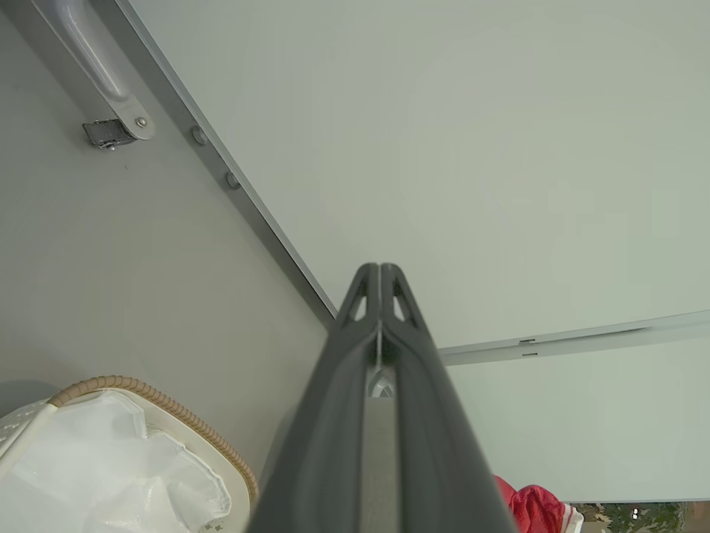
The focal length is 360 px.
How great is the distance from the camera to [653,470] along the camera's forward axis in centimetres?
110.5

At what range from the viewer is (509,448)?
117.1 centimetres

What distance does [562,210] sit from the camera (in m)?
0.591

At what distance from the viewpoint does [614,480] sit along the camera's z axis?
119.4cm

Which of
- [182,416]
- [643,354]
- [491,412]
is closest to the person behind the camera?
[182,416]

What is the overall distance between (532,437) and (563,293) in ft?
2.078

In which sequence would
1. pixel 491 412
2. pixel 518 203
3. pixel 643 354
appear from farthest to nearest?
pixel 491 412
pixel 643 354
pixel 518 203

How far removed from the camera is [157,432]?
40.1 cm

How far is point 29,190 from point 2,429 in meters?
0.285

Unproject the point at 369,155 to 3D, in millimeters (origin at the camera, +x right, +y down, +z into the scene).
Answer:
(26, -188, 596)

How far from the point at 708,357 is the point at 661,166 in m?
0.536

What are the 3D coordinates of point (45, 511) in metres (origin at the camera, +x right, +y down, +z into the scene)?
(-0.299, 0.238, 0.345)

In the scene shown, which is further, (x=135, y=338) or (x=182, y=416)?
(x=135, y=338)

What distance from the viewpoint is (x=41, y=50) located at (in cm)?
46.6

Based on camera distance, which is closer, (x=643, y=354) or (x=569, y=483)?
(x=643, y=354)

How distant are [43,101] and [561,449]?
148.6 cm

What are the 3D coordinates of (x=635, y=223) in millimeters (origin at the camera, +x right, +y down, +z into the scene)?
(476, -72, 576)

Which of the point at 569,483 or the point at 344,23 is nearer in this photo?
the point at 344,23

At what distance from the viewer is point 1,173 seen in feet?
1.342

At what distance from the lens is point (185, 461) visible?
436mm

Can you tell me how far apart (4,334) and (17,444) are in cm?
19.2

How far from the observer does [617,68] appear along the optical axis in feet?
1.429

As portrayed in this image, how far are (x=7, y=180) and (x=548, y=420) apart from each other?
126.7cm
